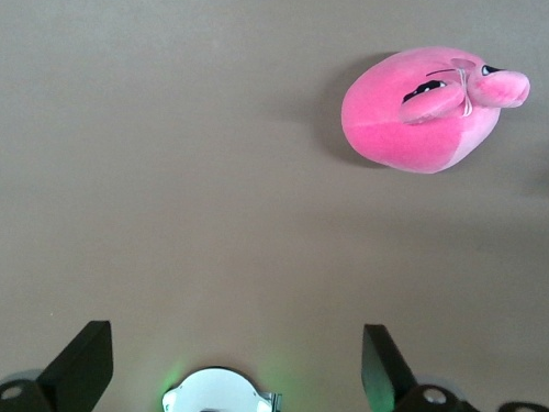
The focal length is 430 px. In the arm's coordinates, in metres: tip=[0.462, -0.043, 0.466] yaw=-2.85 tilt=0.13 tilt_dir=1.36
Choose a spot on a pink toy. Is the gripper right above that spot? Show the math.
Pink toy: pixel (421, 109)
Where the gripper would land: (276, 172)
Offset right in the picture ~ 0.142 m
Offset up in the picture ~ 0.087 m
Picture right, in the arm's axes = (cos(yaw), sin(yaw)) = (cos(-2.85), sin(-2.85)) = (-0.958, -0.287)
Picture up, in the arm's axes = (-sin(yaw), cos(yaw)) = (0.287, -0.958)
Move = offset right * picture right + offset up * picture up = 0.142 * (-0.958, -0.287) + 0.087 * (0.287, -0.958) = (-0.111, -0.124) m
Target = tip + move = (0.462, -0.043) + (-0.111, -0.124) = (0.351, -0.167) m
Length of the move = sqrt((-0.111)**2 + (-0.124)**2) = 0.166 m
Lined up (within 0.02 m)? 0.166 >= 0.02, so no
